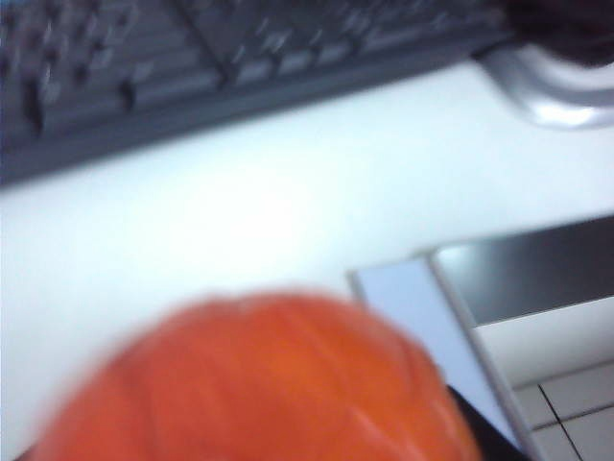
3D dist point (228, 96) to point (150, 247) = 7.1 centimeters
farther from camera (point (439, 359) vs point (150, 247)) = point (150, 247)
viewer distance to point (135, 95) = 17.0 centimeters
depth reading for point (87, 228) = 15.6 centimeters
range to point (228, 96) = 18.0 centimeters
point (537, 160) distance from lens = 19.3 centimeters
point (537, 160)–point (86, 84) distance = 19.1 centimeters
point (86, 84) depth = 17.2 centimeters
